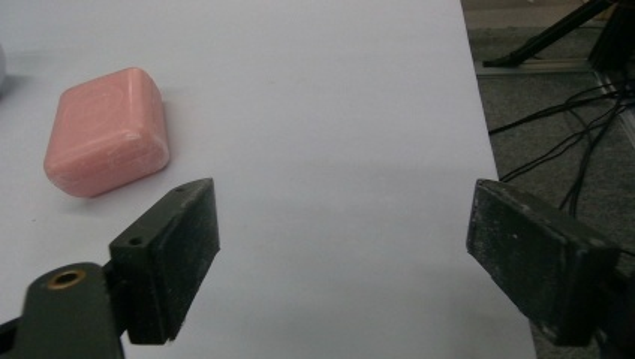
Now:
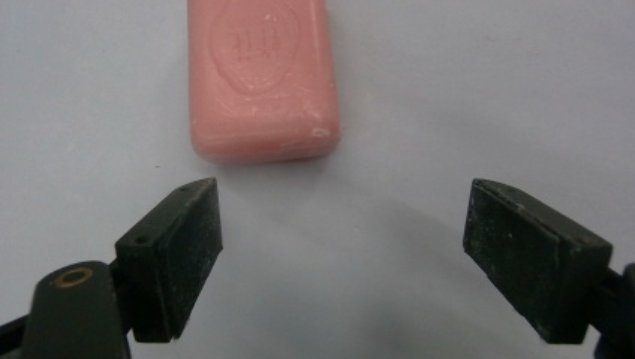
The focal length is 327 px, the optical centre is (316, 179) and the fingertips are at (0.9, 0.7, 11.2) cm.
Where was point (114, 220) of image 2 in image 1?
out of view
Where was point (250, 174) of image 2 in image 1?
[108, 201]
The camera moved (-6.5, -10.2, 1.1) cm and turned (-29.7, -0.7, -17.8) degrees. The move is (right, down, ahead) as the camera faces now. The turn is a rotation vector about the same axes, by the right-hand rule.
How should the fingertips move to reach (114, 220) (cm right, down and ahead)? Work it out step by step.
Same point in image 1: out of view, so can't triangulate
Estimated depth ≈ 13.4 cm
Right of the camera = (x − centre x) × depth ÷ focal length = (114 − 316) × 13.4 ÷ 327 = -8.3 cm
Down from the camera = (y − centre y) × depth ÷ focal length = (220 − 179) × 13.4 ÷ 327 = 1.7 cm
From the fingertips = (right, down, depth) − fingertips = (-8.3, 1.7, 13.4) − (0.9, 0.7, 11.2) = (-9.2, 1.0, 2.2) cm
Is that point where the fingertips would close? no
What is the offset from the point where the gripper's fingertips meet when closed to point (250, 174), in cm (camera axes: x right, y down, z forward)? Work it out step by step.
Same point in image 1: (108, 201)
Lens distortion: small
With the camera's turn undone = (108, 201) rotated by (29.7, 0.7, 17.8) degrees = (112, -56)
Disparity in y = -56 − 174 = -230 px
Pixels from centre = -56 − 179 = -235 px
Depth = (focal length × move down − pixels from centre × move ahead) ÷ disparity = (327 × (-10.2) − (-235) × 1.1) ÷ (-230) = (-3335.4 − (-258.5)) ÷ (-230) = -3076.9 ÷ (-230) = 13.4 cm
Right of the camera = (x − centre x) × depth ÷ focal length = (250 − 316) × 13.4 ÷ 327 = -2.7 cm
Down from the camera = (y − centre y) × depth ÷ focal length = (174 − 179) × 13.4 ÷ 327 = -0.2 cm
From the fingertips = (right, down, depth) − fingertips = (-2.7, -0.2, 13.4) − (0.9, 0.7, 11.2) = (-3.6, -0.9, 2.2) cm
Is that point where the fingertips would close? no
